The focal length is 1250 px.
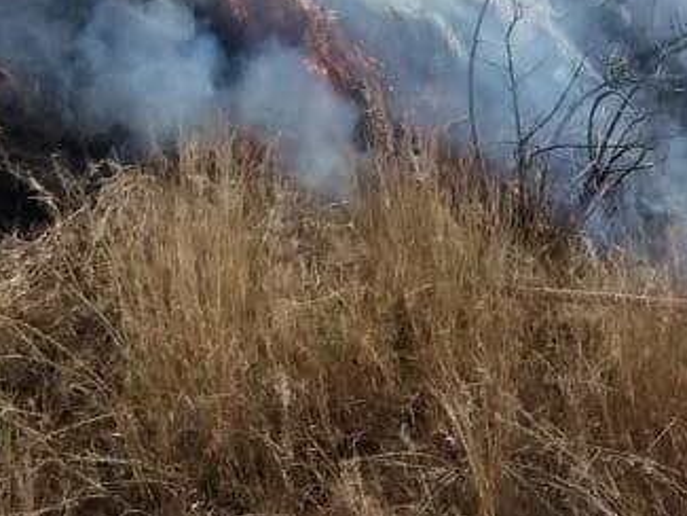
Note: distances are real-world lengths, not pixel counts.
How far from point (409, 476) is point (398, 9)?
13.5 feet

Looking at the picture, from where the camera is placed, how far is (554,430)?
3.10m

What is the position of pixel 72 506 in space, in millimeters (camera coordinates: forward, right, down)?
(3136, -596, 570)

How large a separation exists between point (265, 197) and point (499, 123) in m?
2.15

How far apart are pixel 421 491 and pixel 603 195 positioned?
2.03 m

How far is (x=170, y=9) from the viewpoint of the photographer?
5874 mm

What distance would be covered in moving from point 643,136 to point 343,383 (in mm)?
3478

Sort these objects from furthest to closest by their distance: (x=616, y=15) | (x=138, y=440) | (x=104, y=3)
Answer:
1. (x=616, y=15)
2. (x=104, y=3)
3. (x=138, y=440)

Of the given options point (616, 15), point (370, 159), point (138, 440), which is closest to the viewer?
point (138, 440)

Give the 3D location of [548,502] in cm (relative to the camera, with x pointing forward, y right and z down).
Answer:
(295, 49, 57)

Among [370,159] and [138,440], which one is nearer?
[138,440]

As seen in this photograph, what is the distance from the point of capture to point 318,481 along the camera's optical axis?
3161 mm

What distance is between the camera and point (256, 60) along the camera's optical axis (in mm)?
5857

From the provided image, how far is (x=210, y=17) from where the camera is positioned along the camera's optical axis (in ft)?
19.6

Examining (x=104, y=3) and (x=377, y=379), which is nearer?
(x=377, y=379)

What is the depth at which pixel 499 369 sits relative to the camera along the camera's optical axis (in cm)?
329

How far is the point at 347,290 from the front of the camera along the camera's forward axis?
3567 mm

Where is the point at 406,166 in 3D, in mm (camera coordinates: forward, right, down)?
(4198, 226, -307)

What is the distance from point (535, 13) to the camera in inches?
299

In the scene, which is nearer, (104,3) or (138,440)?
(138,440)

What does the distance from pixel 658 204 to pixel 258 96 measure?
1.98 metres

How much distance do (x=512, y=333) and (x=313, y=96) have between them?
8.24 ft

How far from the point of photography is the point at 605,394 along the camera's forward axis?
3139 millimetres
